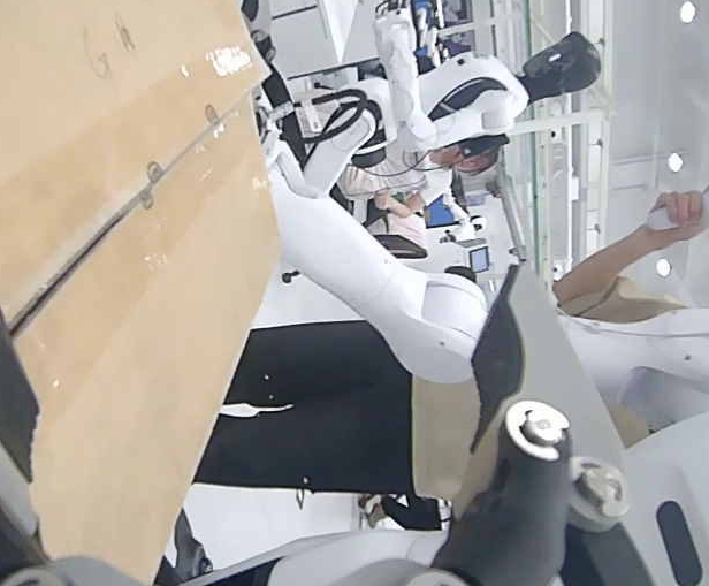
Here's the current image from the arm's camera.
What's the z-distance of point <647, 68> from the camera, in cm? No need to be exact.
The depth is 606 centimetres.
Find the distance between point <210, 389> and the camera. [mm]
The depth is 247 millimetres.
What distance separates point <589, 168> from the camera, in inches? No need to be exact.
Somewhere near 252 inches.
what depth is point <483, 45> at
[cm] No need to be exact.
Point <483, 45> sits about 617 centimetres away.
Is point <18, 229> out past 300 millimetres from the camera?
No
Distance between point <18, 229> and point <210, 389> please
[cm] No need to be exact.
Best guess: 13 centimetres.
